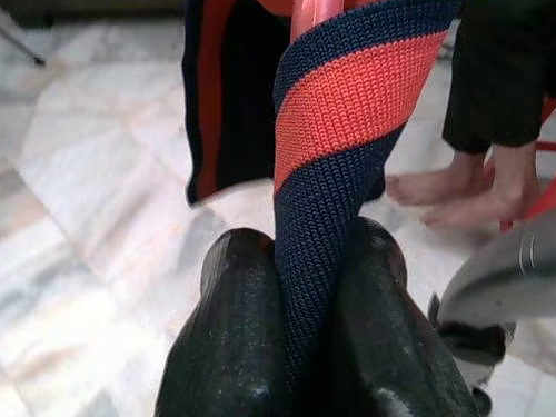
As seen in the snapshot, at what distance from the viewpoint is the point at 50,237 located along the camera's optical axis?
1.123 m

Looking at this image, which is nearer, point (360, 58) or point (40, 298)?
point (360, 58)

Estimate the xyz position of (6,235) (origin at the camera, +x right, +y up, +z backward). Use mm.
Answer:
(-711, -70, -1137)

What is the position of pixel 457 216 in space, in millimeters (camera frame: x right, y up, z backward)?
(376, -17, -953)

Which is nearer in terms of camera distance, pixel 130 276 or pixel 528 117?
pixel 528 117

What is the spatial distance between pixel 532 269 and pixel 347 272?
39.7 cm

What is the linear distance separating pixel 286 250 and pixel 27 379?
1.071m

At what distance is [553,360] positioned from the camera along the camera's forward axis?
899 millimetres

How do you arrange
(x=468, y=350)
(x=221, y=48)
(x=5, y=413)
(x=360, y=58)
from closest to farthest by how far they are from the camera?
(x=360, y=58), (x=221, y=48), (x=468, y=350), (x=5, y=413)

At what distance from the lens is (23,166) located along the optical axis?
1.270m

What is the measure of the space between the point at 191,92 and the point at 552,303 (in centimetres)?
39.1

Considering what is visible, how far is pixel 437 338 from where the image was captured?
0.202 feet

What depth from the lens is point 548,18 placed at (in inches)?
24.99

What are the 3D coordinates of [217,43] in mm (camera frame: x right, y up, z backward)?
(-20, 53, -146)

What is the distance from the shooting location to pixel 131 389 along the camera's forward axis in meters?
0.899

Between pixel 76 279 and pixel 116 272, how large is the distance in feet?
0.322

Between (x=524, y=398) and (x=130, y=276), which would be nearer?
(x=524, y=398)

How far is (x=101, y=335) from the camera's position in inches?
38.09

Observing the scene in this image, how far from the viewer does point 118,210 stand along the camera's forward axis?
1154mm

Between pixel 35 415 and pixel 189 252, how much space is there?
464mm

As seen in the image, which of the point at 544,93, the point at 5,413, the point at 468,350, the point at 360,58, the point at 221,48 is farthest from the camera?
the point at 5,413

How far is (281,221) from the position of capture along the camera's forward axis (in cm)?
7.2

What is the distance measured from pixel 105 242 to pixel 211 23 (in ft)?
3.455
